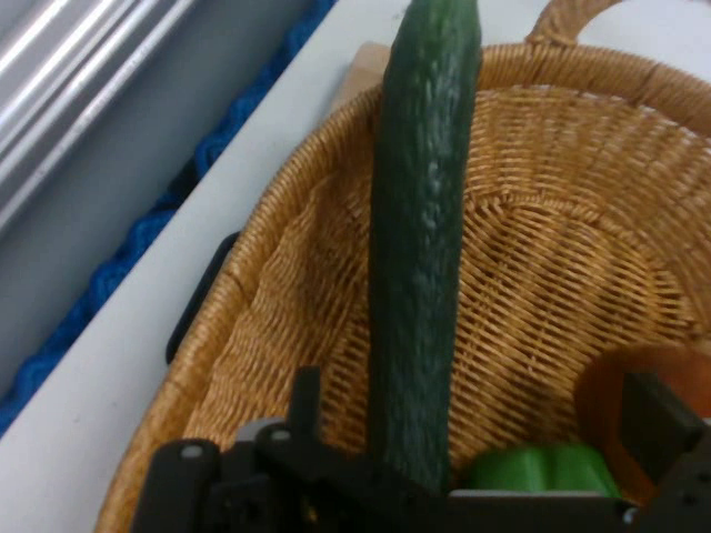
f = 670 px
between the spot at (517, 31) and the spot at (516, 77) which is further from camera
Answer:
the spot at (517, 31)
Tell me how far into the scene the spot at (269, 208) sits, measured from the camera. Roughly is fine.
Answer:
approx. 0.29 m
What depth does the camera see the spot at (522, 93) at? Roughly is fine.
Answer:
approx. 0.33 m
If you stretched a string from the spot at (522, 93) straight to the spot at (517, 31), how long would it be? Roughly is fine.
Answer:
approx. 0.11 m
the depth at the spot at (574, 482)? Roughly is fine.
Answer:
approx. 0.25 m
Is the spot at (181, 408) out past 0.5 m from the camera? (Y/N)
Answer:
N
The spot at (654, 48) is how far from the camera? Roughly is fine.
Answer:
approx. 0.41 m
